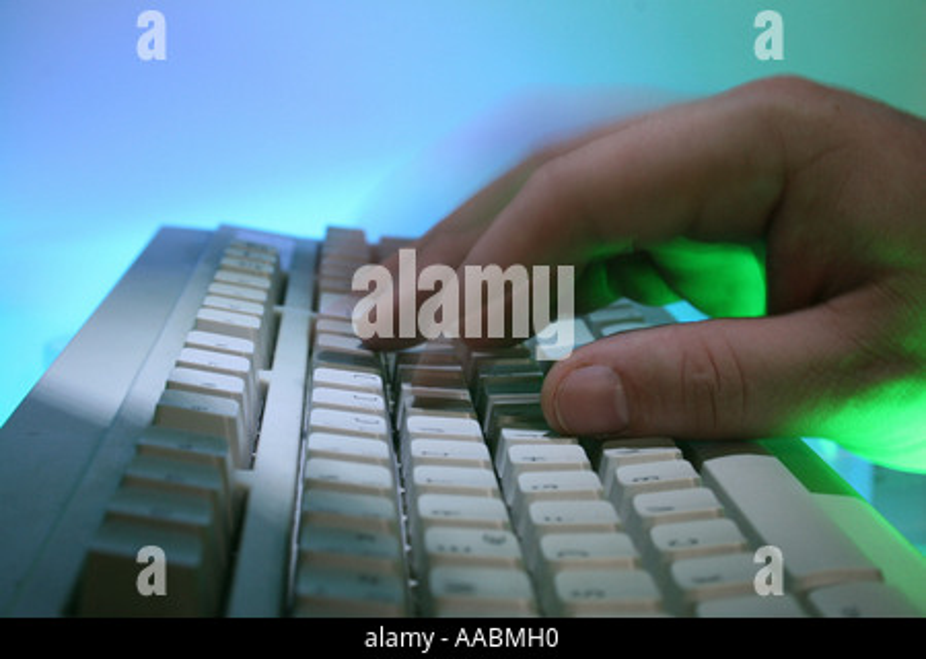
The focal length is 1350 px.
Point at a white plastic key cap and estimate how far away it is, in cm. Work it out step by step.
Position in the image: (787, 522)
Endpoints: (708, 460), (877, 579)
Apparent span = √((877 − 708)² + (579 − 460)²) = 207 px
Physical span ≈ 3.8 cm
Distance from the camera = focal length × physical span ÷ apparent span = 1350 × 3.8 ÷ 207 = 24.8 cm
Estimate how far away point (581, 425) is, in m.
0.275
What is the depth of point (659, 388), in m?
0.275
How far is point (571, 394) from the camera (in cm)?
27.4
